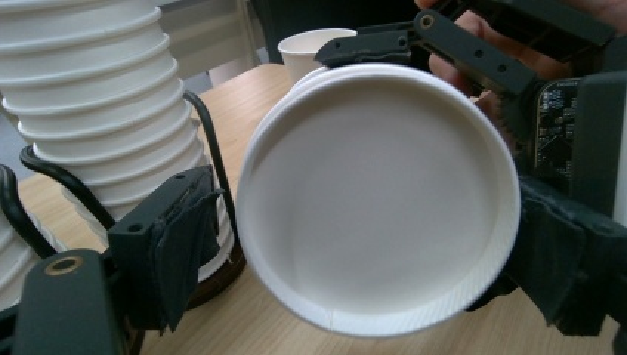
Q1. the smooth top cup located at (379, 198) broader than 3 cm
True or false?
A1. True.

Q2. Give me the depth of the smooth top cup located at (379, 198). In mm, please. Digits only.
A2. 84

